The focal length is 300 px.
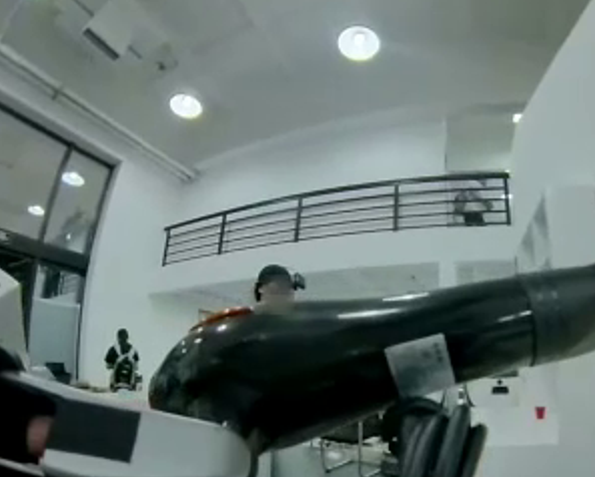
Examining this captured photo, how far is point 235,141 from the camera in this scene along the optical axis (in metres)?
6.159

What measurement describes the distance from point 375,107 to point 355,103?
314mm

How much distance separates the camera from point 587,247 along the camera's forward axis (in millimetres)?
883

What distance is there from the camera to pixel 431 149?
169.73 inches

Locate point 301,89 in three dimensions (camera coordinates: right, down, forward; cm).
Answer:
(-5.4, -232.0, 501.4)

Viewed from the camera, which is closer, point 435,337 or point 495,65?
point 435,337

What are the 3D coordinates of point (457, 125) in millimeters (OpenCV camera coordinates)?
(2285, -1911, 4391)

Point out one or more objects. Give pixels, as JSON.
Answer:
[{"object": "bundled cord", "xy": [431, 457]}]

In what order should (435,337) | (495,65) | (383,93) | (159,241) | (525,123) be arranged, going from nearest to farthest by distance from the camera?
1. (435,337)
2. (525,123)
3. (495,65)
4. (383,93)
5. (159,241)

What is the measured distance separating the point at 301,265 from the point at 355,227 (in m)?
0.926

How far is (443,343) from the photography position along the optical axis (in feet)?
0.399

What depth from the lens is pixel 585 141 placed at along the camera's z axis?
1.088 m

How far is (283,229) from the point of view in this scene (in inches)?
198.33

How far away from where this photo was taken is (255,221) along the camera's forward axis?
5.423 m

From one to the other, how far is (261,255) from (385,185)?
212.2cm

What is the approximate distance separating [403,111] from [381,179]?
3.986 feet

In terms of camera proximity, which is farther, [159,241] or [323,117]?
[159,241]

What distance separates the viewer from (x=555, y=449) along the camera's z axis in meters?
0.646
